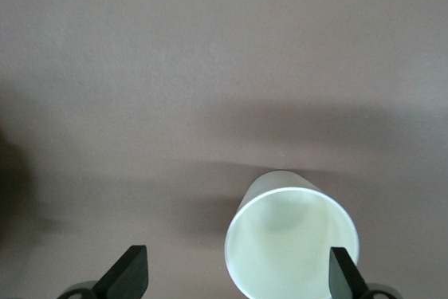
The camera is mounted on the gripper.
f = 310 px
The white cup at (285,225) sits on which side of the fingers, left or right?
Right.
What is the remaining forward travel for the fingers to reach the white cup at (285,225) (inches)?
3.6 in.
